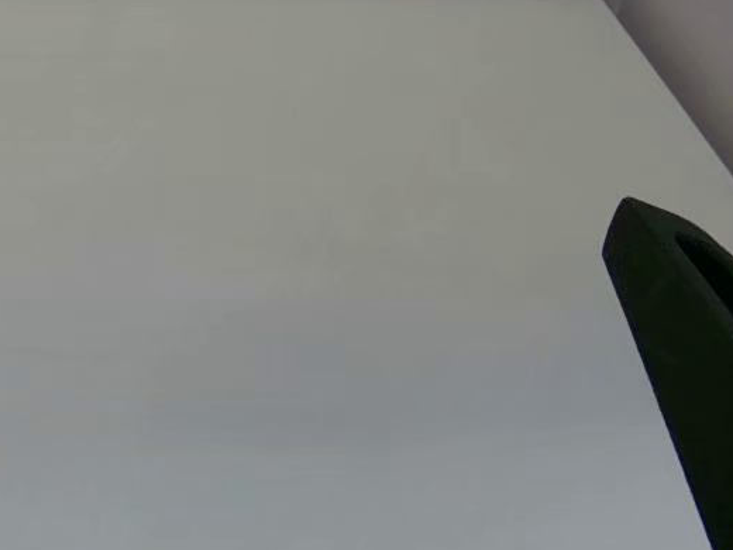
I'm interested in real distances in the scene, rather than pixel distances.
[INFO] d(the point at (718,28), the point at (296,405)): 15.1 inches
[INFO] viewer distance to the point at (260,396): 14.3 inches
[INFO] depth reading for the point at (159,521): 12.3 inches
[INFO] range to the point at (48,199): 17.6 inches
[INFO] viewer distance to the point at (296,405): 14.3 inches
